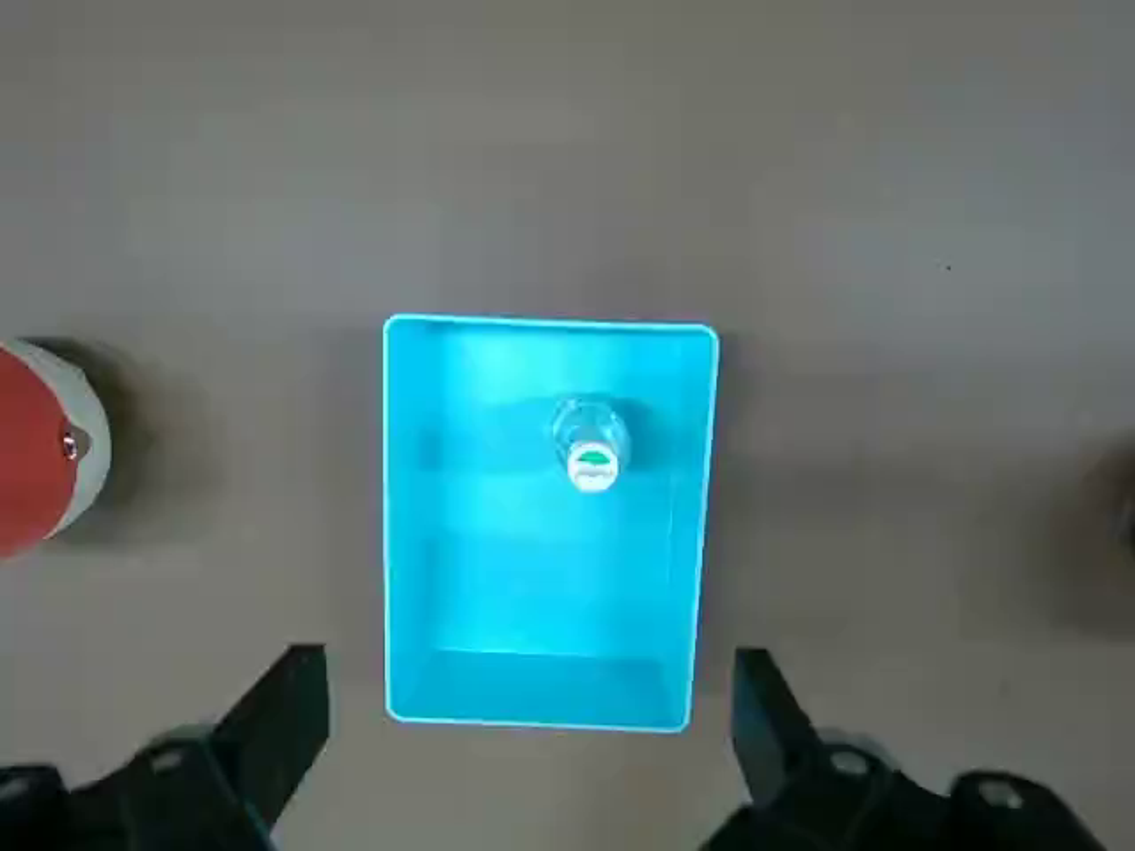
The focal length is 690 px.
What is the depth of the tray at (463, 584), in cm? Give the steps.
Physical span: about 34.2 cm
Opposite edges: (538, 725), (552, 319)
Span in pixels = sqrt((552 - 538)^2 + (725 - 319)^2) = 406 px
Distance = focal length * physical span / span in pixels = 690 * 34.2 / 406 = 58.1 cm
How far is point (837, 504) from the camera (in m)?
0.618
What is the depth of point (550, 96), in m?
0.560
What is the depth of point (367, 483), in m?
0.618
